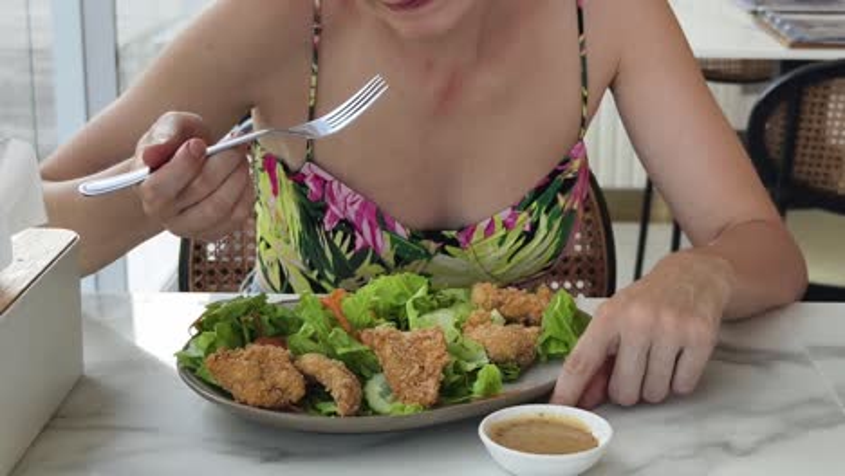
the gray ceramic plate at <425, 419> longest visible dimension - 23 cm
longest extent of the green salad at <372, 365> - 27 cm
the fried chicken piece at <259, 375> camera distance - 128 cm
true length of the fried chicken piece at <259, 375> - 6 cm
